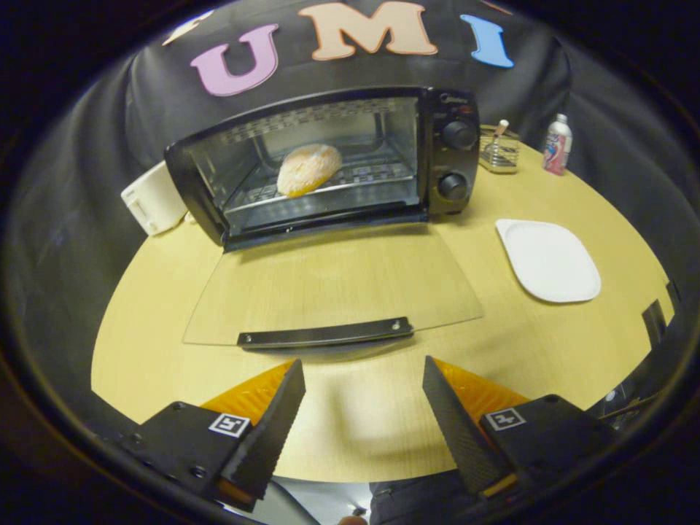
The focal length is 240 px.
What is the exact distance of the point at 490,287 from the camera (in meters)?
0.211

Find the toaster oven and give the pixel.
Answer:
[330, 164]

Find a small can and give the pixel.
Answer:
(557, 144)

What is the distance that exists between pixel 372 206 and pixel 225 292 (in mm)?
212

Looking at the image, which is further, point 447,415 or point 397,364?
point 397,364

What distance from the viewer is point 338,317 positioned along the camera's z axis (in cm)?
21.2

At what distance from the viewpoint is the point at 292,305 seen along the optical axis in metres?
0.230

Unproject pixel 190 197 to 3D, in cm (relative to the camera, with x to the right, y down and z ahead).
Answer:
(-19.2, -9.0, 23.0)

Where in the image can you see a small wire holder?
(499, 152)

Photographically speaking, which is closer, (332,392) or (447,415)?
(447,415)

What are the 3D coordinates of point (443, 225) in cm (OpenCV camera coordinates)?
(12.0, -5.6, 28.9)

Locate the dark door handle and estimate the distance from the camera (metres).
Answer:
(325, 333), 0.177 metres

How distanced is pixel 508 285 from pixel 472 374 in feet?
0.496

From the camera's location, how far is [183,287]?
0.908 ft

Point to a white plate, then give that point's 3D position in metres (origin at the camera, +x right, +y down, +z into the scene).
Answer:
(549,260), at (0.243, -0.006, 0.217)

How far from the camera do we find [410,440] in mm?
122

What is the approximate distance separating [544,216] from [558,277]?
0.533 feet

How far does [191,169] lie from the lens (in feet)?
0.674

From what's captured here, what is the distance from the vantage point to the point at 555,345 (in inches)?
5.90

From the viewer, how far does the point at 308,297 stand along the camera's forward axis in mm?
234

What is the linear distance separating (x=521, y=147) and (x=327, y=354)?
0.886m

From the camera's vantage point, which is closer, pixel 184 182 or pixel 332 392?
pixel 332 392
